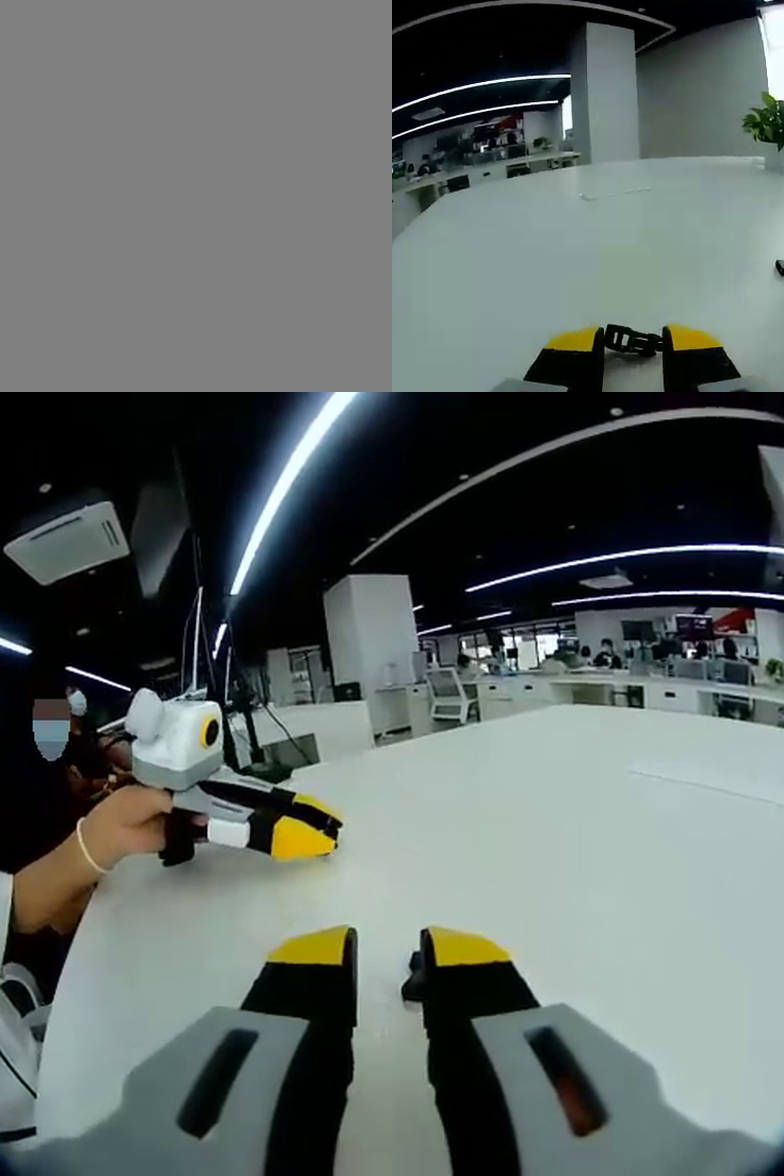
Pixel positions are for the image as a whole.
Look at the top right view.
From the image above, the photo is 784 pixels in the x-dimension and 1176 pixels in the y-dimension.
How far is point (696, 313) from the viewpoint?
0.125m

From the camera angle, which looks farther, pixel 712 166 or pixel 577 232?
pixel 712 166

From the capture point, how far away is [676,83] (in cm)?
284.9

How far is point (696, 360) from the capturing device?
58 mm

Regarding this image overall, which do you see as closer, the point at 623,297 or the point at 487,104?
the point at 623,297

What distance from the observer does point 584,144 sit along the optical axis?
298.6 centimetres

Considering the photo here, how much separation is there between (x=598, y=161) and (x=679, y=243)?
2727mm

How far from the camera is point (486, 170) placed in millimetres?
2222

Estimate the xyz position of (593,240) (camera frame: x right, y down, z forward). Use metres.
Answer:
(0.005, 0.052, 0.258)

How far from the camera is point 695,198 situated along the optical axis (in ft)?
1.268

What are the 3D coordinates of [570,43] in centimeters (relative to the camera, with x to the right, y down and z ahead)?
(-37.4, -235.8, 290.3)

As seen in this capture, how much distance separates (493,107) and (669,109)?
4160 mm

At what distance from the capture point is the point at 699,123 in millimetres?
2618

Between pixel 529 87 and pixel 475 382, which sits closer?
pixel 475 382

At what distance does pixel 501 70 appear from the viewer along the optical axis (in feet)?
12.555

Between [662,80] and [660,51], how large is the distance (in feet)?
1.795

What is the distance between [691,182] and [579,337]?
1.691 ft
